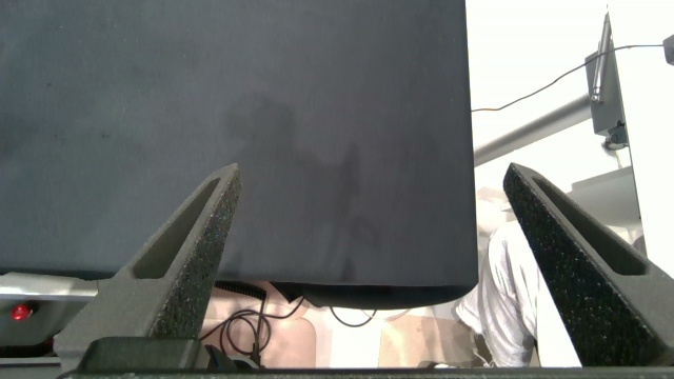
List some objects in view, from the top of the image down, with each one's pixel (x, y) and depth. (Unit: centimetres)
grey metal bracket: [603, 90], 61.8 cm
black cable: [224, 327], 95.9 cm

